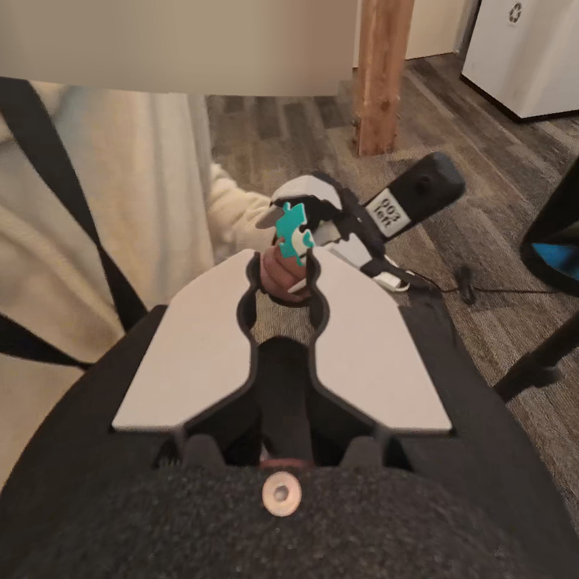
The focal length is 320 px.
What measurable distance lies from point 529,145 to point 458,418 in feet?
7.311

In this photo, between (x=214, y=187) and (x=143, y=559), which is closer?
(x=143, y=559)

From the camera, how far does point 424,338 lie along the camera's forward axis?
0.084 metres

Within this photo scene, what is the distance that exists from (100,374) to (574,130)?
250.8 centimetres

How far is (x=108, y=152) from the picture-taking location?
232 millimetres

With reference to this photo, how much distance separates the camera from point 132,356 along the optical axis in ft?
0.254

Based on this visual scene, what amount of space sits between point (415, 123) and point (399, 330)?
2291 millimetres

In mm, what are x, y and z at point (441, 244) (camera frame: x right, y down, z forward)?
(639, -196, 1327)

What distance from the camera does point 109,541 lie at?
4.5 centimetres

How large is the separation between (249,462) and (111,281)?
199 mm

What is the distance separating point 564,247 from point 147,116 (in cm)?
144.0

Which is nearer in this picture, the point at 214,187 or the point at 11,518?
the point at 11,518

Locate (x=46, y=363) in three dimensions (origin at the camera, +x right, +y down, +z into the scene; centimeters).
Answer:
(-17.2, 5.1, 22.4)

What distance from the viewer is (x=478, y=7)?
2397mm

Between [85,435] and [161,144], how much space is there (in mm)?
267

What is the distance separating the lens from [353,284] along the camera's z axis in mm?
103

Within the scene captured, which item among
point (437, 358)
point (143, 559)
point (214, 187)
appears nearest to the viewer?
point (143, 559)

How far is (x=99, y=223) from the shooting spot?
0.793ft

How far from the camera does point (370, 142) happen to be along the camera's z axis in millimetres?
1723

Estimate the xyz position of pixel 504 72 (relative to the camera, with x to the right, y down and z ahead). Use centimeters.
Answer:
(131.0, -133.1, 187.6)

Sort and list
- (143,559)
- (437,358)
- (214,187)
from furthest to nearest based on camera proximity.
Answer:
1. (214,187)
2. (437,358)
3. (143,559)

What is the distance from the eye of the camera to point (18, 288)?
0.657 feet
